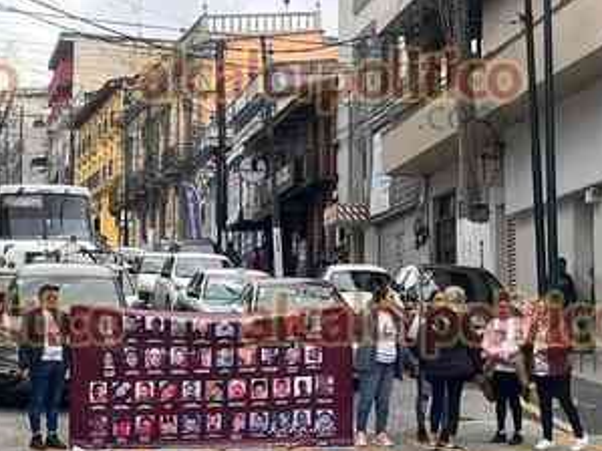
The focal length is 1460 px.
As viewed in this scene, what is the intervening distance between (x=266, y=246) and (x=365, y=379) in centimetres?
4301

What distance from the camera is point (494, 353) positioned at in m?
17.6

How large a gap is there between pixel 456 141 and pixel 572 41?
308 inches

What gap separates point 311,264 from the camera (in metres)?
54.4

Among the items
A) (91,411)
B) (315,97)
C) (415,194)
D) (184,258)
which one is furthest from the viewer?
(315,97)

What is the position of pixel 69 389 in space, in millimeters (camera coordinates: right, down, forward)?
(-2796, 1979, 17754)

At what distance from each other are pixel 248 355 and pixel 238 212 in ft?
146

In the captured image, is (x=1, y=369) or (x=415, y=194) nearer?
(x=1, y=369)

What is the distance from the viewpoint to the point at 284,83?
185 feet

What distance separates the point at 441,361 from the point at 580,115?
39.2 ft

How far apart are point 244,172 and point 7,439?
42.2 metres

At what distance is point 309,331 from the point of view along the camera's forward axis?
56.6ft

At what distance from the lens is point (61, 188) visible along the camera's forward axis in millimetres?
37951

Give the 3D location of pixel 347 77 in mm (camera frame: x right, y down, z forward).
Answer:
(1437, -4589, 45304)

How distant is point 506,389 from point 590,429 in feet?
6.47

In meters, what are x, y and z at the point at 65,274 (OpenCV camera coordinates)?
(-3.39, 0.71, 21.06)

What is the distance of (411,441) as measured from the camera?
17656 mm

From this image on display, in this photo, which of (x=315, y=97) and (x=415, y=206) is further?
(x=315, y=97)

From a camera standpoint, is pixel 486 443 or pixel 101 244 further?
pixel 101 244

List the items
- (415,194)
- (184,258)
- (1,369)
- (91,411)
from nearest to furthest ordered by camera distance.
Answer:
(91,411) → (1,369) → (184,258) → (415,194)

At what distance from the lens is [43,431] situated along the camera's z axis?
1766 centimetres

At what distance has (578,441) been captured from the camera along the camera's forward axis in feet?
56.4

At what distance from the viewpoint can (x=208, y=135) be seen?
221 ft
